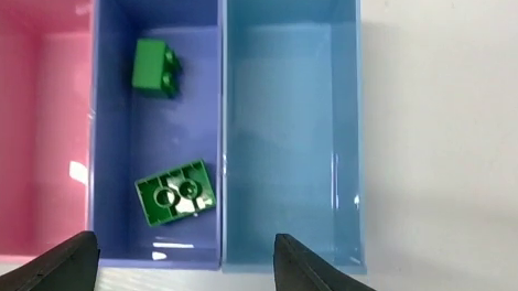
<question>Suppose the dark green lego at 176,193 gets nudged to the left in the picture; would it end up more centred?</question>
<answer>No.</answer>
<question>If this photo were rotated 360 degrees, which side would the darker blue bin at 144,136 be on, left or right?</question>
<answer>Left.</answer>
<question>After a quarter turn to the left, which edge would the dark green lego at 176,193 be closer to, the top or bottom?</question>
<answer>Bottom.</answer>
